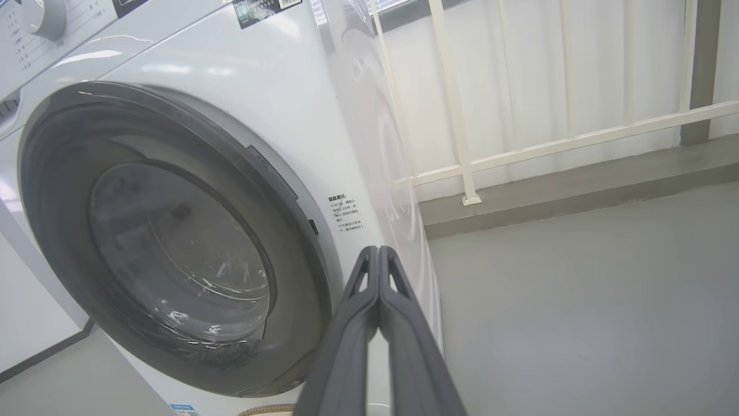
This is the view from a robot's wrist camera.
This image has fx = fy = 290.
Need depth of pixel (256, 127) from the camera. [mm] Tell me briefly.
In camera coordinates, pixel (256, 127) has a depth of 298 mm.
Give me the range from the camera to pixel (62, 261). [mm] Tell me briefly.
The depth of pixel (62, 261) is 411 mm.
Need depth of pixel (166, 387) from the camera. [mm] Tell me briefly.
Pixel (166, 387) lies at roughly 552 mm from the camera.
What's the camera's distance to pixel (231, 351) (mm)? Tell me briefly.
The z-distance from the camera to pixel (231, 351) is 437 mm.
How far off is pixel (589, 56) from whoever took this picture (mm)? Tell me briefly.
Judging by eye, pixel (589, 56) is 939 mm from the camera.
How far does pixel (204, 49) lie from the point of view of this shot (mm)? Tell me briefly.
The camera is separated from pixel (204, 49) by 273 mm.
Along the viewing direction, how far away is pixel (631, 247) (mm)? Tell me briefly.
Looking through the camera, pixel (631, 247) is about 791 mm away.
